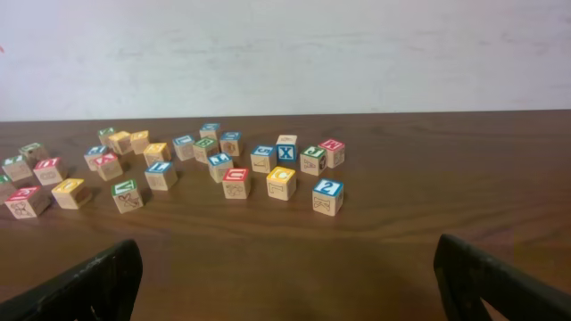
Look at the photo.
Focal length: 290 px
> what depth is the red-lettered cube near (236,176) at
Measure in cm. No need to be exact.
The red-lettered cube near (236,176) sits about 38 cm away.
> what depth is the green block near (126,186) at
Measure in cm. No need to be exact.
The green block near (126,186) sits about 38 cm away.
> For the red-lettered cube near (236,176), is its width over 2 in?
No
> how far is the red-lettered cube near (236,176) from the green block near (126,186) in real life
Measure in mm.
146 mm or so.
